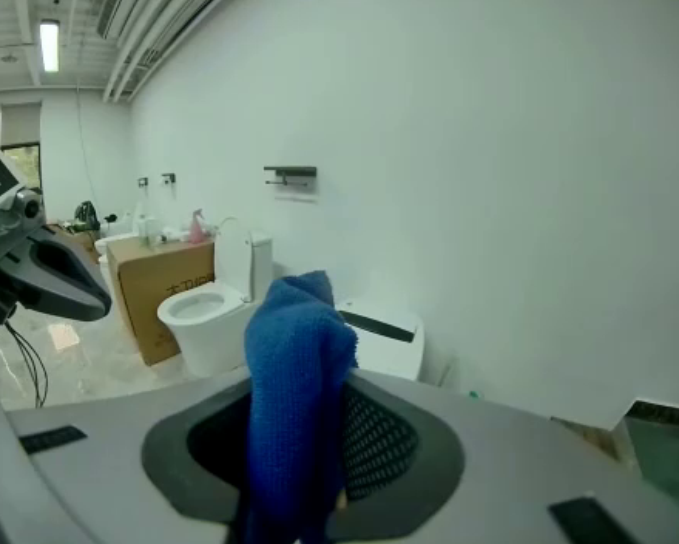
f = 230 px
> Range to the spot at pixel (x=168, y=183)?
2.053 m.
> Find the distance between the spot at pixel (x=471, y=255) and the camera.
0.850 m.
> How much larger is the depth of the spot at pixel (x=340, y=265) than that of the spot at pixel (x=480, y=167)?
0.434 m.
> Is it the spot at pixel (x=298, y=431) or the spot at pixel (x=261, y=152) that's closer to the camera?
The spot at pixel (x=298, y=431).
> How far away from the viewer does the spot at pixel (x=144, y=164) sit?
2.475 m.
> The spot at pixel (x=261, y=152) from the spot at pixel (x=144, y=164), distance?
2.752 m.
